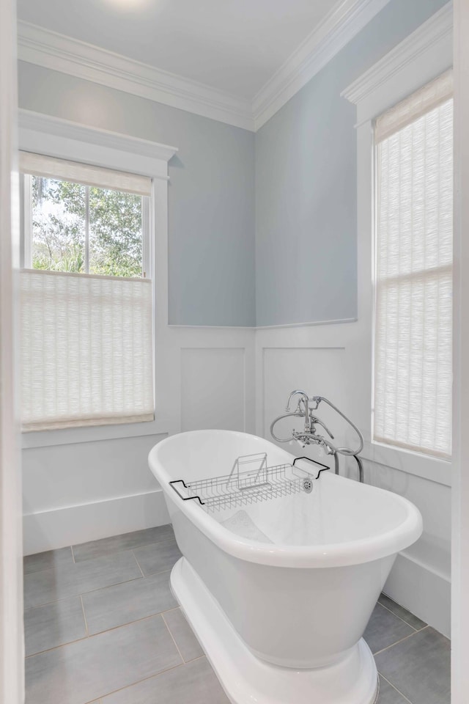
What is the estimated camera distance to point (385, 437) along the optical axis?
5.95 feet

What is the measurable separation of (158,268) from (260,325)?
844 mm

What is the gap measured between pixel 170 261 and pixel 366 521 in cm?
192

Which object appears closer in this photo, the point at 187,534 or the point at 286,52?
the point at 187,534

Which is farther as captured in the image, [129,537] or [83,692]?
[129,537]

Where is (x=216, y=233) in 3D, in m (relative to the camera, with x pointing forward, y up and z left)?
(2.72, 0.85, 0.13)

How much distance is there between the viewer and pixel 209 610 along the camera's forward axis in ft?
5.12

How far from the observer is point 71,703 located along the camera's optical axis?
48.3 inches

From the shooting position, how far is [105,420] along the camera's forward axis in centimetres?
238

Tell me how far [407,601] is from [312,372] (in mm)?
1185

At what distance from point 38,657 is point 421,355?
193 centimetres

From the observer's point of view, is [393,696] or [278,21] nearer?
[393,696]

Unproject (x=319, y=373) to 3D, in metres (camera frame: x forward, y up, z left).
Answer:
(2.20, -0.13, -0.50)

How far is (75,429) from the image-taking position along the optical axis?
2.28 m

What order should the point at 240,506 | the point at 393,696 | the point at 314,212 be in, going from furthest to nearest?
the point at 314,212 → the point at 240,506 → the point at 393,696

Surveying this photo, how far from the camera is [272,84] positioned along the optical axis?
8.23 feet

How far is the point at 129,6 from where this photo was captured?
6.44 ft

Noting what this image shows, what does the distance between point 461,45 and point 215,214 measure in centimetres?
228

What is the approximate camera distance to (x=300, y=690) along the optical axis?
46.6 inches

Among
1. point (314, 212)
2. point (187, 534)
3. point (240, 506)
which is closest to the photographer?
point (187, 534)

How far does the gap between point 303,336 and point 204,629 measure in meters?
1.56

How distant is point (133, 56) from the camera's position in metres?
2.31

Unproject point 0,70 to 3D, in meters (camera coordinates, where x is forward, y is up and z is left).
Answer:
(0.44, 0.33, 0.27)
